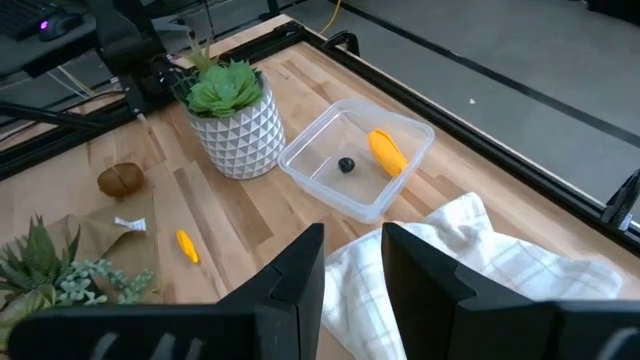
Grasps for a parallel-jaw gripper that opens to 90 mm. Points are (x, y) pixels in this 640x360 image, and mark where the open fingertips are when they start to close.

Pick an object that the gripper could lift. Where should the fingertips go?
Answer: [[369, 159], [429, 176]]

